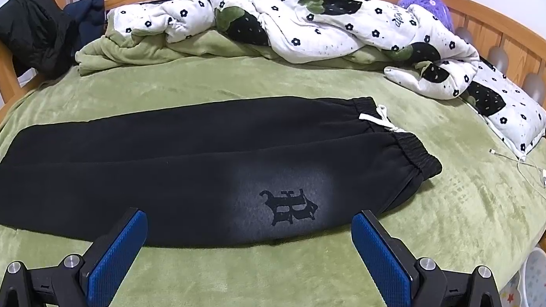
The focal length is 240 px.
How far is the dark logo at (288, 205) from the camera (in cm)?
31.8
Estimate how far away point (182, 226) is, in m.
0.28
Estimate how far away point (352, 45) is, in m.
0.66
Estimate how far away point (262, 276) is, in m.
0.24
